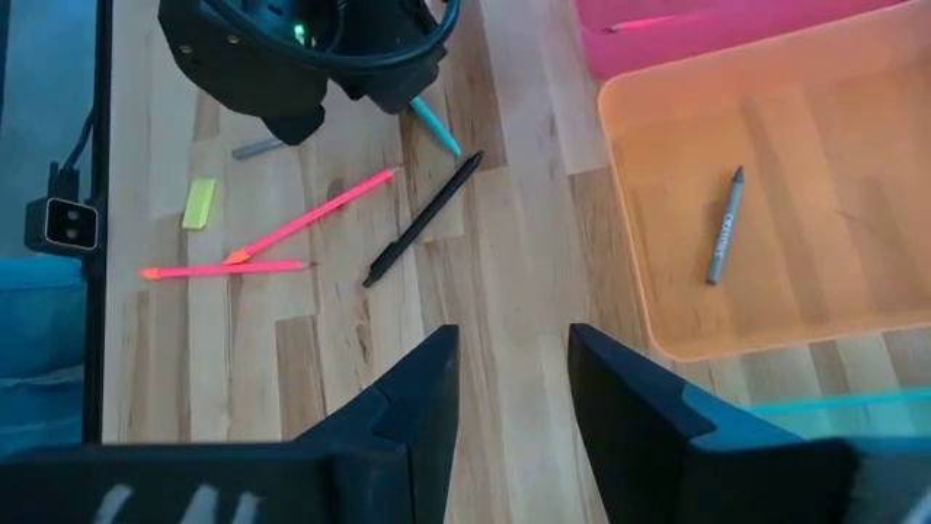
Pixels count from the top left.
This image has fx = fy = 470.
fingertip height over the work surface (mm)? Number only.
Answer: 251
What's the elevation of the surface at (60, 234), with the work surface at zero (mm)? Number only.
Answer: 43
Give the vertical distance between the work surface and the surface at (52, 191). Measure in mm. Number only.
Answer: 40
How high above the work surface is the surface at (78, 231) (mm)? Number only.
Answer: 28
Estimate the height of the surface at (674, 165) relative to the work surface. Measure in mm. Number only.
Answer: 0
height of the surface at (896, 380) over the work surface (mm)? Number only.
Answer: 0
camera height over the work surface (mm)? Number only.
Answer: 361
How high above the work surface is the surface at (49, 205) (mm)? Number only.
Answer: 52
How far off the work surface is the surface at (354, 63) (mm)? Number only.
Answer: 180
